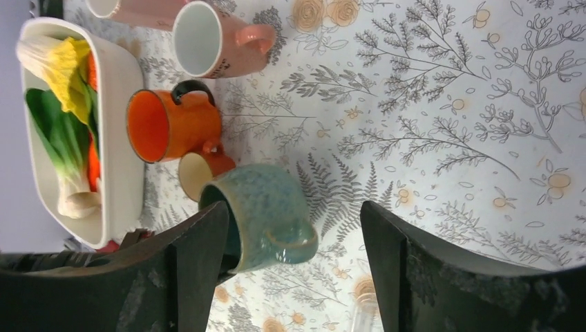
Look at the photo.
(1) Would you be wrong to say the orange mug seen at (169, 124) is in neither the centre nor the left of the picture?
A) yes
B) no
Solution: A
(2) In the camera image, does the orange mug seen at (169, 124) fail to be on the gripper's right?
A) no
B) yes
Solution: B
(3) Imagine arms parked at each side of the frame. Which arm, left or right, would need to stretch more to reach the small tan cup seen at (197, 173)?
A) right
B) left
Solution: A
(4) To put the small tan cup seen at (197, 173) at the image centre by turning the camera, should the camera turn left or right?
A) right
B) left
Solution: B
